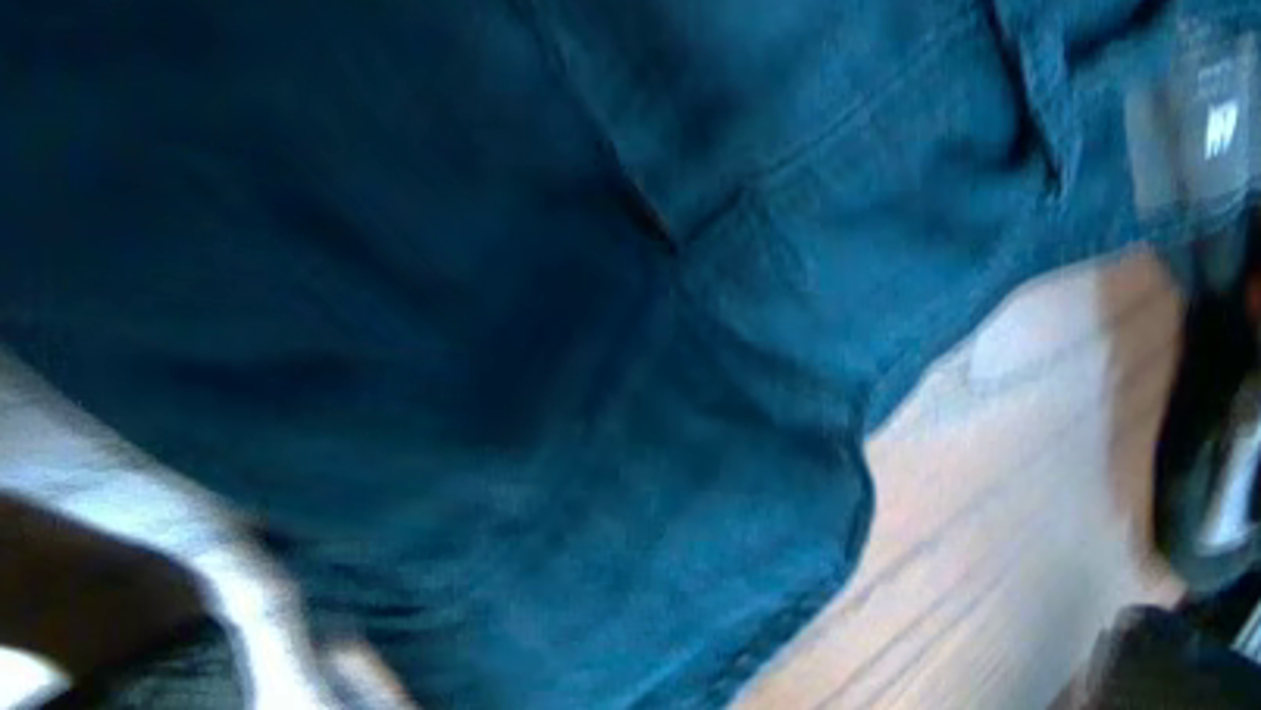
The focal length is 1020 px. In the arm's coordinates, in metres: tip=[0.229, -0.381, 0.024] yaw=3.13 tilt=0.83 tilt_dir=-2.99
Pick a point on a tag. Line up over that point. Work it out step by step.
Tag: at (1203, 114)
Spot straight below the gripper: (489, 554)
Gap right in the picture ≈ 0.169 m
Gap up in the picture ≈ 0.033 m
Picture right, in the arm's axes = (cos(yaw), sin(yaw)) = (cos(3.13), sin(3.13)) = (-1.000, 0.012)
Picture up, in the arm's axes = (-sin(yaw), cos(yaw)) = (-0.012, -1.000)
Move = gap right × picture right + gap up × picture up = 0.169 × (-1.000, 0.012) + 0.033 × (-0.012, -1.000) = (-0.169, -0.031) m
Target = tip + move = (0.229, -0.381) + (-0.169, -0.031) = (0.060, -0.412) m
Distance to move = √((-0.169)² + (-0.031)²) = 0.172 m
Lined up before the move (within 0.02 m)? 0.172 ≥ 0.02, so no
